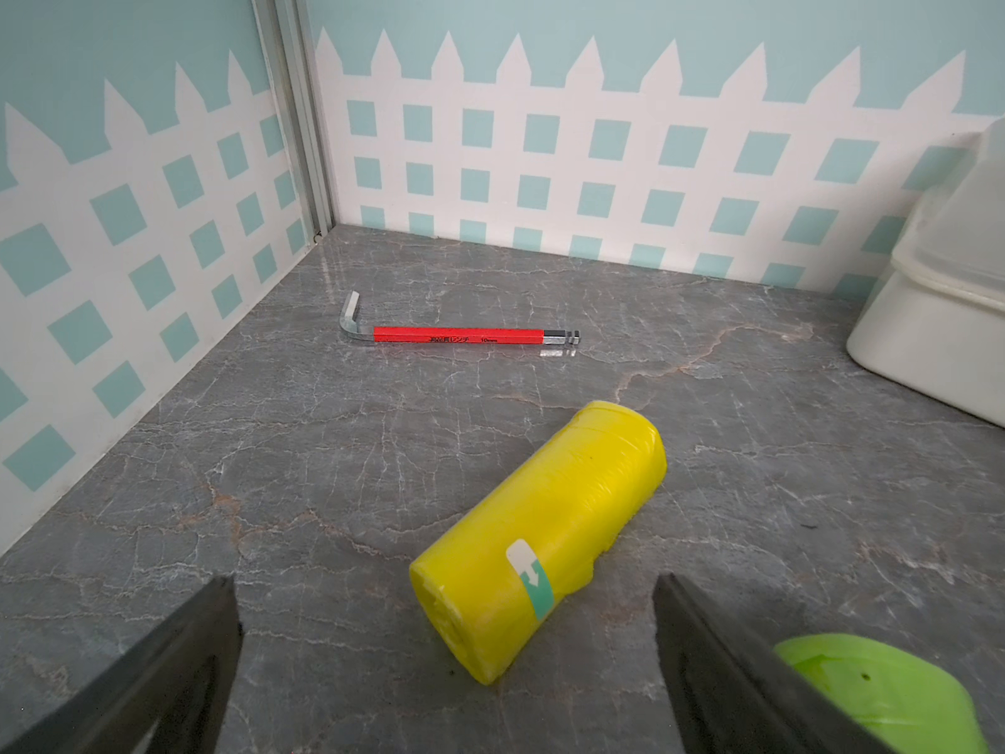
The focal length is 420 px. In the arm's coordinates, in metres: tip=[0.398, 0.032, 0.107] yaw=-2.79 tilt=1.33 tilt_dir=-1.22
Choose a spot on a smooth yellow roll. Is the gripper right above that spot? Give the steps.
Smooth yellow roll: at (520, 551)
Where the gripper would land: (443, 722)
Gap right in the picture: about 0.030 m
Gap up in the picture: about 0.040 m
Picture right, in the arm's axes = (cos(yaw), sin(yaw)) = (cos(-2.79), sin(-2.79)) = (-0.939, -0.344)
Picture up, in the arm's axes = (-sin(yaw), cos(yaw)) = (0.344, -0.939)
Move = gap right * picture right + gap up * picture up = 0.030 * (-0.939, -0.344) + 0.040 * (0.344, -0.939) = (-0.014, -0.048) m
Target = tip + move = (0.398, 0.032) + (-0.014, -0.048) = (0.384, -0.016) m
Distance to move = sqrt((-0.014)^2 + (-0.048)^2) = 0.050 m
Lined up (within 0.02 m)? 0.050 >= 0.02, so no
